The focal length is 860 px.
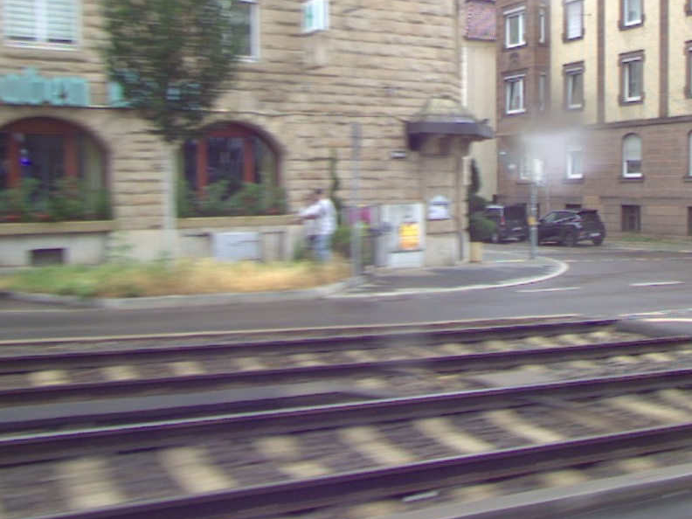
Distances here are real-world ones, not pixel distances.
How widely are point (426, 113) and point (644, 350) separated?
11734 mm

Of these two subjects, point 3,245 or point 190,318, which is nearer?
point 190,318

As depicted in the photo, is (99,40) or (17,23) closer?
(99,40)

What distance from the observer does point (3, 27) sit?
1693cm

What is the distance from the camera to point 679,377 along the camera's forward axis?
27.3 ft

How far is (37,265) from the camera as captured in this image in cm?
1437

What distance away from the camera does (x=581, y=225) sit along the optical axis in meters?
36.0

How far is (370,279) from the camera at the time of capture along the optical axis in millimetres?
16634

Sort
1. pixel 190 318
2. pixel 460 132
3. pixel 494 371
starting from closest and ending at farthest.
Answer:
pixel 494 371 → pixel 190 318 → pixel 460 132

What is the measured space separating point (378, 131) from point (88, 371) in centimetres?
1322

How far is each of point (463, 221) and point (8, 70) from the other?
12149mm

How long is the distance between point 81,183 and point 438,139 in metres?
8.50

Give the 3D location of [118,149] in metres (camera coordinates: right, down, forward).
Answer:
(-4.62, -2.16, 17.75)

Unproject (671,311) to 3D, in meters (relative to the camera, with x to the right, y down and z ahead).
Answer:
(4.41, 0.68, 11.46)

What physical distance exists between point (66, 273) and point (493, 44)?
113ft

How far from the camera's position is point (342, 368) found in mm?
8187

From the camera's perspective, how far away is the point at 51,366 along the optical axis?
8.29m

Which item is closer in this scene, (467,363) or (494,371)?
(494,371)

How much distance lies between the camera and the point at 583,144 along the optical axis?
3983 cm

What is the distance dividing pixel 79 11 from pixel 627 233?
27.1 metres

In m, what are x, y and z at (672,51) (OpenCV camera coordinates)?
(13.60, -8.28, 34.85)

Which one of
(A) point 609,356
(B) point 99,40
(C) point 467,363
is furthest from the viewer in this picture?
(B) point 99,40

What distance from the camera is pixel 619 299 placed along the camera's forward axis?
13747 mm
